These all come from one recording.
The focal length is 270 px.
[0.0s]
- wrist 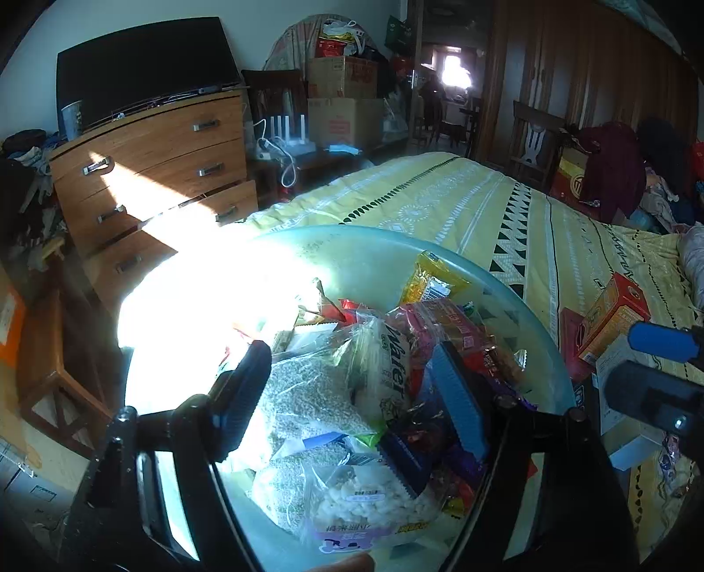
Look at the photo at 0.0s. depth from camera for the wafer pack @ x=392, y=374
16.2cm.
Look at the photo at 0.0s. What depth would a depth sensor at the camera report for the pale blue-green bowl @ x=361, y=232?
30.7cm.
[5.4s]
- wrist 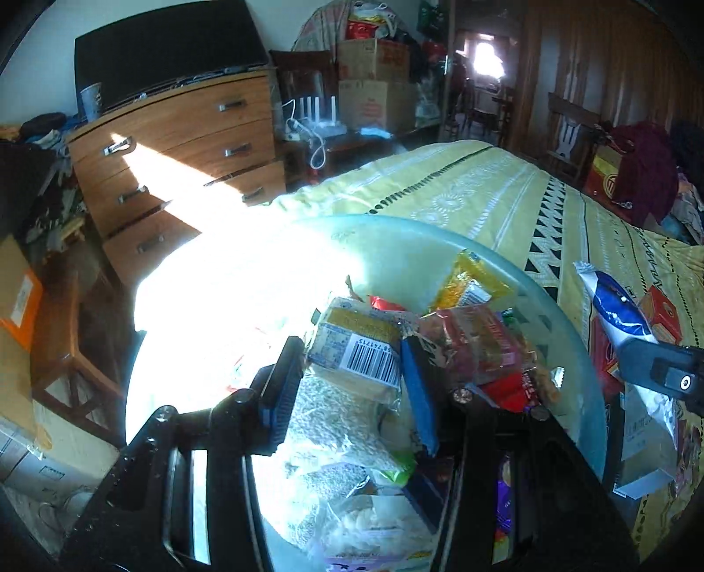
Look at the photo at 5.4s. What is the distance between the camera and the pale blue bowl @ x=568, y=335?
18.1cm.
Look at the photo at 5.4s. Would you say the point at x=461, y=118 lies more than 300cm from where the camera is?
No.
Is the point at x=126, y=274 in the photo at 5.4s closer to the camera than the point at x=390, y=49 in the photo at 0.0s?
Yes.
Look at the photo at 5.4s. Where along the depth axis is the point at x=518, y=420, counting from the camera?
6.4cm.
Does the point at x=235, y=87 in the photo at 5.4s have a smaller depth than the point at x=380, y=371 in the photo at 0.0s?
No.
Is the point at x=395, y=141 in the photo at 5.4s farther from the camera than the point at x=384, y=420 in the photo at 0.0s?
Yes.
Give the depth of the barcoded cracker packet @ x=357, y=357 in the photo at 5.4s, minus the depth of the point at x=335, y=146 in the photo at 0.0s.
-132.1cm.
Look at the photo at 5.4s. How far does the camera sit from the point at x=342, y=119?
139.9cm.
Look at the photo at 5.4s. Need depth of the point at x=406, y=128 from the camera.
151.0cm.
